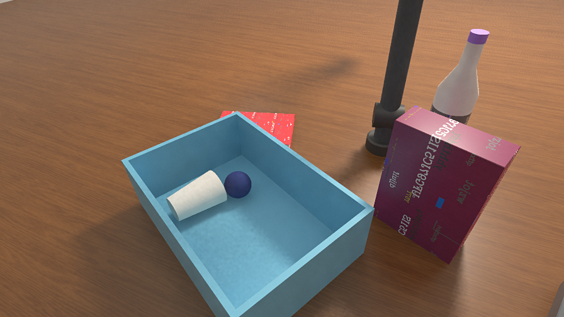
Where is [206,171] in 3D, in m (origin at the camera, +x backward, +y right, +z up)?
(-0.734, -0.175, -0.030)

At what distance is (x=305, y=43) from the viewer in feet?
4.430

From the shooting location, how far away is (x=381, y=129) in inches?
29.22

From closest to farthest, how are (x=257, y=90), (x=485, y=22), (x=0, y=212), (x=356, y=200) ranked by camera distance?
1. (x=356, y=200)
2. (x=0, y=212)
3. (x=257, y=90)
4. (x=485, y=22)

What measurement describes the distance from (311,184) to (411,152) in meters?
0.185

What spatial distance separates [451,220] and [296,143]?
41.6cm

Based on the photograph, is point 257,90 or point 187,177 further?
point 257,90

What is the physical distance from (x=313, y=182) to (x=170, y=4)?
1731 millimetres

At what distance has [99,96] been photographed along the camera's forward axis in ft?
3.377

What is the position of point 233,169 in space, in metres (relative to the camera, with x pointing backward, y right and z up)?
(-0.743, -0.114, -0.026)

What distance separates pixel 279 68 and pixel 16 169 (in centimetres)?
82.4

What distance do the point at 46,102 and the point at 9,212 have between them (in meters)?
0.490

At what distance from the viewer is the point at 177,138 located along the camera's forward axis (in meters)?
0.644

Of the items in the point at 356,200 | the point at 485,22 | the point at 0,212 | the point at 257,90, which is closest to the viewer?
the point at 356,200

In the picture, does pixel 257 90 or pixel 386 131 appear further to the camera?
pixel 257 90

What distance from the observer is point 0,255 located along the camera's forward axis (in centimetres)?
58.1

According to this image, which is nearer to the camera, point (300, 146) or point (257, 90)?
point (300, 146)

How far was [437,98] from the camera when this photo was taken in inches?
25.38

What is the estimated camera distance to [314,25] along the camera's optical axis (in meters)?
1.521

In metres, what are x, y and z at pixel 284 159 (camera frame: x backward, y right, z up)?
(-0.627, 0.006, -0.002)

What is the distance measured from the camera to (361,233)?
510 millimetres

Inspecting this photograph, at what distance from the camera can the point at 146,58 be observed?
4.135 ft

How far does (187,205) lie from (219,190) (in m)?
0.065
